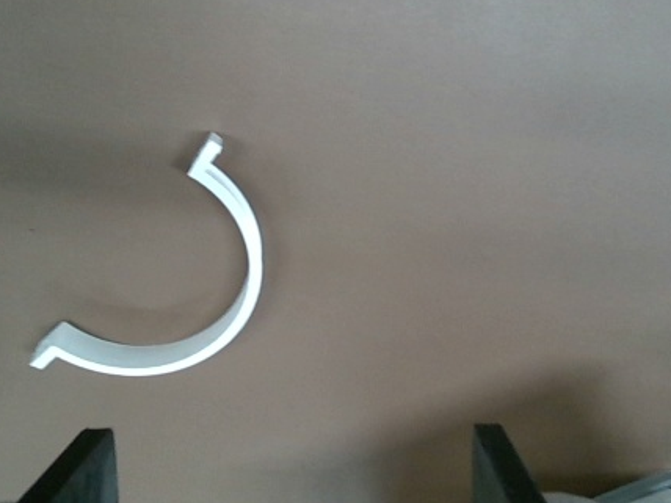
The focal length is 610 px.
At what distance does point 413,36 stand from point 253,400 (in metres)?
0.284

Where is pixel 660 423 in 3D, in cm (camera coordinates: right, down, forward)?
(28.3, 14.9, 53.6)

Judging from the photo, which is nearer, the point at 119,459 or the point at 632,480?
the point at 119,459

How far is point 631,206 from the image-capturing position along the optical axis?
0.440 metres

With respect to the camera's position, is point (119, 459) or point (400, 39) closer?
point (400, 39)

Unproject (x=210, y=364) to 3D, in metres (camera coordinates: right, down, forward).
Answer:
(-0.090, 0.081, 0.445)

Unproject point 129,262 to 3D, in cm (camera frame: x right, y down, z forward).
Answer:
(-13.6, 0.7, 40.3)

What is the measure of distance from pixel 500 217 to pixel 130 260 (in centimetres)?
25.5

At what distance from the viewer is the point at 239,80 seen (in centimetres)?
36.3

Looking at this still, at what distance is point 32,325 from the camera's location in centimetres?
41.2

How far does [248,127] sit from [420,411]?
0.264 metres

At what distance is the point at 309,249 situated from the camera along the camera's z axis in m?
0.417

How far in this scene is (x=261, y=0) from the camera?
346mm

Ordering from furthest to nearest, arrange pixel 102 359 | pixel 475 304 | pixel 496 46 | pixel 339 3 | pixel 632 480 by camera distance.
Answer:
pixel 632 480
pixel 475 304
pixel 102 359
pixel 496 46
pixel 339 3

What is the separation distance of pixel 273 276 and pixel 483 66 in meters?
0.197

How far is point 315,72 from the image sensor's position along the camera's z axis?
36.8 centimetres

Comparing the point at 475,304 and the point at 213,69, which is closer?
the point at 213,69

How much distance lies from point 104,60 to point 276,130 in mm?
109

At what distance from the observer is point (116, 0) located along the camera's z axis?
0.335 m

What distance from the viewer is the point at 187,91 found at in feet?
1.187

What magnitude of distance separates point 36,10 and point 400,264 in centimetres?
27.7

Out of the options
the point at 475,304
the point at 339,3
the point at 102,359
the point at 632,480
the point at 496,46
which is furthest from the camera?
the point at 632,480

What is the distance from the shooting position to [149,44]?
34.7 cm
